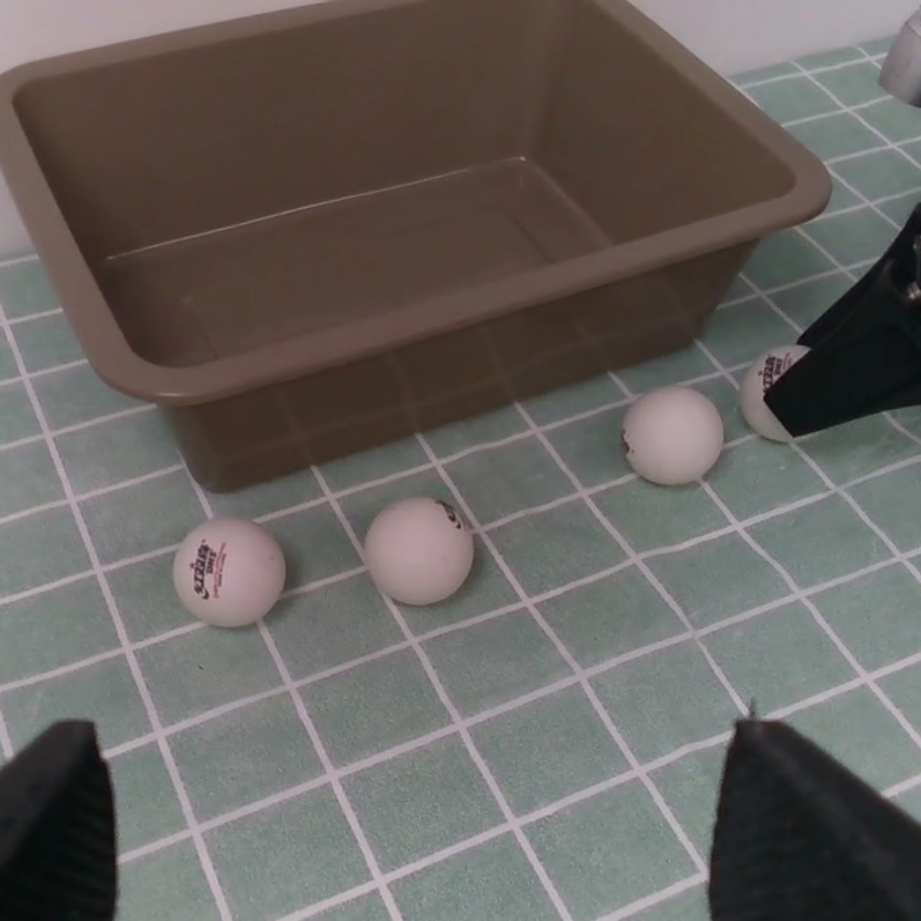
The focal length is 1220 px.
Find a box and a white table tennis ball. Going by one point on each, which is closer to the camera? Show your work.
Box: at (392, 211), depth ≈ 62.0 cm
White table tennis ball: at (416, 535), depth ≈ 42.9 cm
Compare the depths: 42.9 < 62.0
Answer: white table tennis ball
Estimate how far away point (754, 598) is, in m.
0.461
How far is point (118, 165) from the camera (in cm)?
56.1
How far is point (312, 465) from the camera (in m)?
0.499
